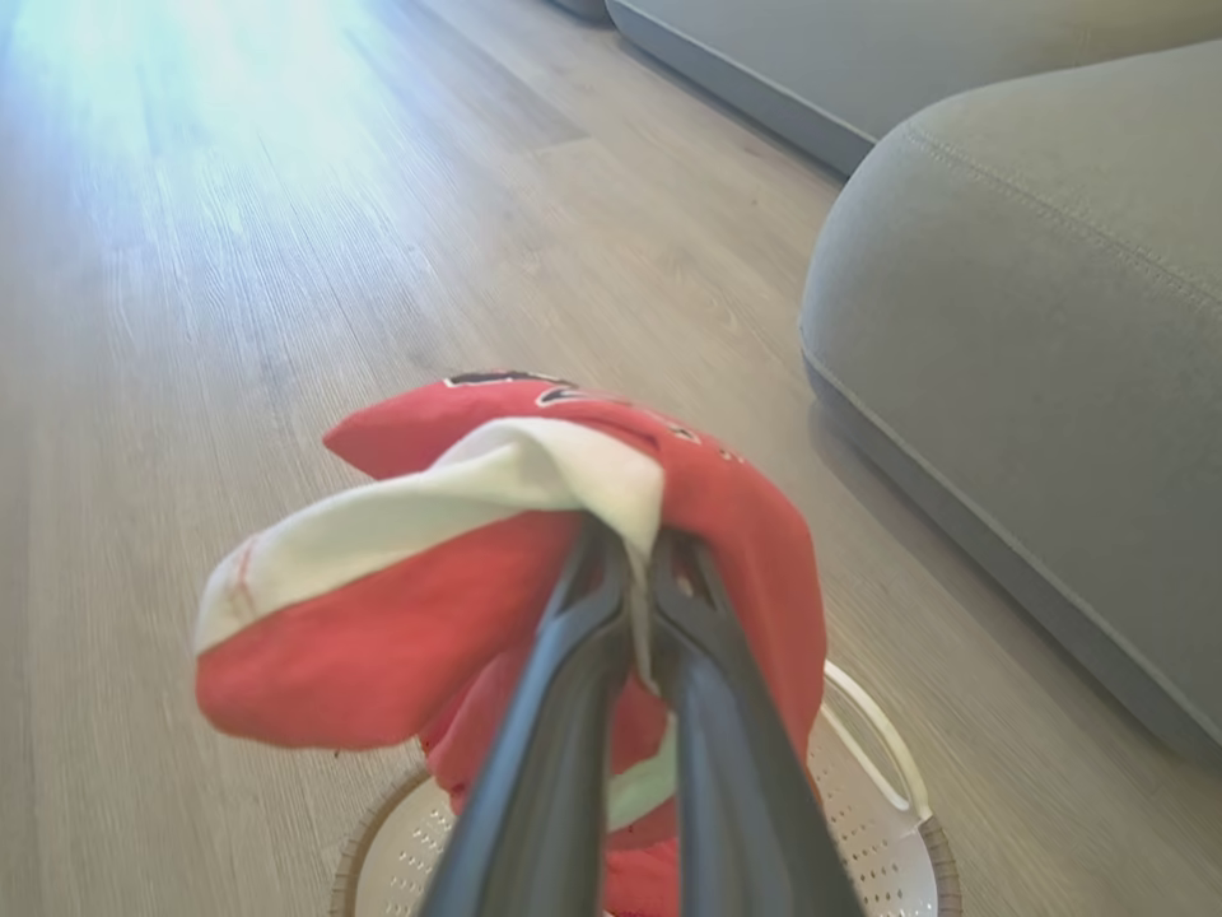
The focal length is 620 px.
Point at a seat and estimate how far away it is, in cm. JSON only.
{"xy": [1122, 319], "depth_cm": 37.4}
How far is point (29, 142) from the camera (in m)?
1.10
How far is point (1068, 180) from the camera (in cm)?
40.6
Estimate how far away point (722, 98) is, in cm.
123.6
